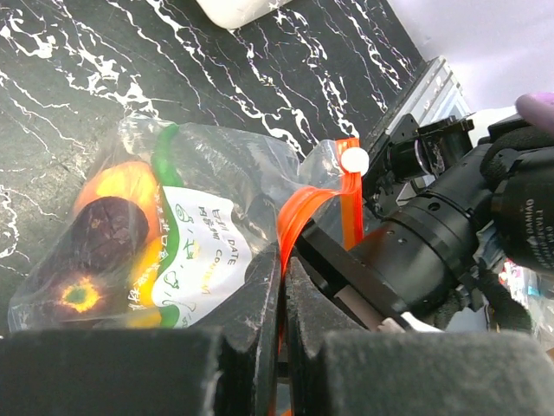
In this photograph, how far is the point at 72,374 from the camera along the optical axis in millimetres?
32

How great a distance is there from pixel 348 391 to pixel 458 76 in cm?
82.9

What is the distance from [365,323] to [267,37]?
435 mm

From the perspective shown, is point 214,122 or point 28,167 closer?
point 28,167

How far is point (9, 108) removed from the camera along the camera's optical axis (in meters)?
0.32

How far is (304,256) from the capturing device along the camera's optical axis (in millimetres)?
193

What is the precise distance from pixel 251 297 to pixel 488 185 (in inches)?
5.93

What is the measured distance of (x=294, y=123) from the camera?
1.617 feet

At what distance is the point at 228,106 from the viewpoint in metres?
0.44

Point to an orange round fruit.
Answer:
[121, 184]

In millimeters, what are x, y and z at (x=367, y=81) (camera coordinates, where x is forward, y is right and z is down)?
(590, 144, -200)

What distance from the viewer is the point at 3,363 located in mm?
33

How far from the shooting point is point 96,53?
36.7 cm

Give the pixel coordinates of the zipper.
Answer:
(308, 208)

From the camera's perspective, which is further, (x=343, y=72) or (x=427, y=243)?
(x=343, y=72)

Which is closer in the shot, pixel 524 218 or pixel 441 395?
pixel 441 395

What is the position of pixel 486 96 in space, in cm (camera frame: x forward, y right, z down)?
(72.7, 41.5, -22.1)

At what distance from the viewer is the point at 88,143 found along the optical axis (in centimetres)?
35.0

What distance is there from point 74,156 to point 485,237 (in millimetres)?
334
